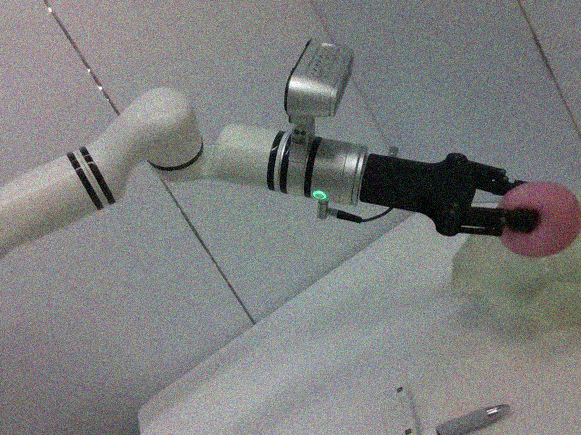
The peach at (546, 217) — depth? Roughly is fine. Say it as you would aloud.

forty-one centimetres

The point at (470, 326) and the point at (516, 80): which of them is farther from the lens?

the point at (516, 80)

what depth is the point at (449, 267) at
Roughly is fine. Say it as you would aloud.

sixty-nine centimetres

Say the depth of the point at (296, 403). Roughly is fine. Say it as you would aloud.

fifty-eight centimetres

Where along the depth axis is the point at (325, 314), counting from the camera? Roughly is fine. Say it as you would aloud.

seventy-seven centimetres

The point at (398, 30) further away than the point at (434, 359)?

yes

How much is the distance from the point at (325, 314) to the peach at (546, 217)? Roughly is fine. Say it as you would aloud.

forty-one centimetres

